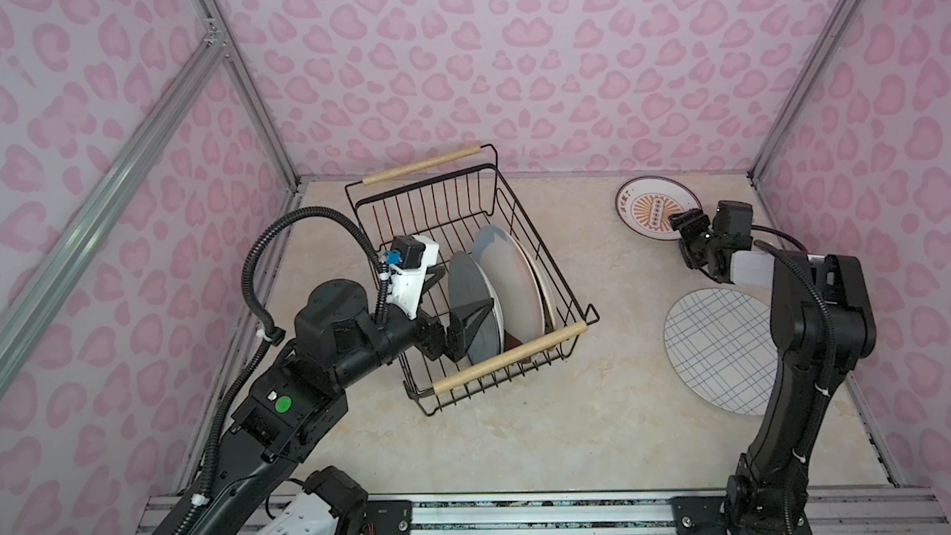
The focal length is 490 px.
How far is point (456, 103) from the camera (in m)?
1.10
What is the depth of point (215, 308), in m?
0.96
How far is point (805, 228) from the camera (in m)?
1.10
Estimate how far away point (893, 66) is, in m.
0.85
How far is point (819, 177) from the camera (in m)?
1.04
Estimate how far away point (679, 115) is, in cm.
113.5
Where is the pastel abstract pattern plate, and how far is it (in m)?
(517, 271), 0.807 m
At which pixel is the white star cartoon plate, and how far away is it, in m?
(540, 286), 0.785 m
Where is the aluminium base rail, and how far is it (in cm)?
(569, 526), 75.8 cm
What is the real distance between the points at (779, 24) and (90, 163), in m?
1.20
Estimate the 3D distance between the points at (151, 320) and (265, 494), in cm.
48.0
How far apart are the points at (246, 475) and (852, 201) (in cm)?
108.9
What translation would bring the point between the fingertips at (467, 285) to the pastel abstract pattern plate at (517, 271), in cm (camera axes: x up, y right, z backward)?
0.1, 7.3, -15.4
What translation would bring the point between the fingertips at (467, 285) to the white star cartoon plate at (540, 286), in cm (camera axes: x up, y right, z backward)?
-1.9, 11.0, -13.2
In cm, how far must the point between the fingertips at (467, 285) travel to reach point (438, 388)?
16.3
